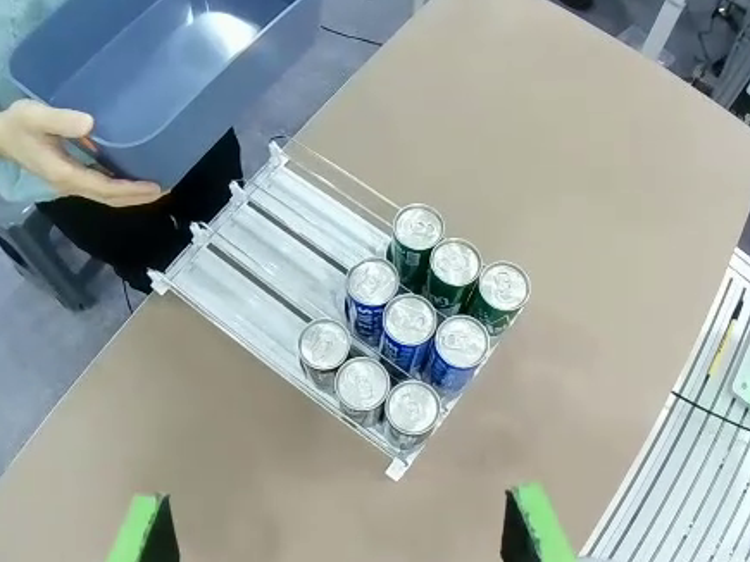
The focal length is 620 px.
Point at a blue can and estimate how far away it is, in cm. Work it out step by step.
Location: (462, 342)
Edge pixels: (433, 343), (477, 366)
Apparent size = sqrt((477 - 433)^2 + (366 - 343)^2) = 50 px
Actual size: about 4.7 cm
Distance = focal length * actual size / apparent size = 620 * 4.7 / 50 = 58.3 cm
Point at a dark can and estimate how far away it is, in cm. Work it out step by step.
Location: (454, 259)
Edge pixels: (430, 266), (472, 287)
Apparent size = sqrt((472 - 430)^2 + (287 - 266)^2) = 47 px
Actual size: about 4.5 cm
Distance = focal length * actual size / apparent size = 620 * 4.5 / 47 = 59.4 cm
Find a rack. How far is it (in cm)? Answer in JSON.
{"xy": [262, 269], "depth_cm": 75.0}
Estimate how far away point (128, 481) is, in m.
0.671
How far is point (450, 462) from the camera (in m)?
0.672
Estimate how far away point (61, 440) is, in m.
0.687
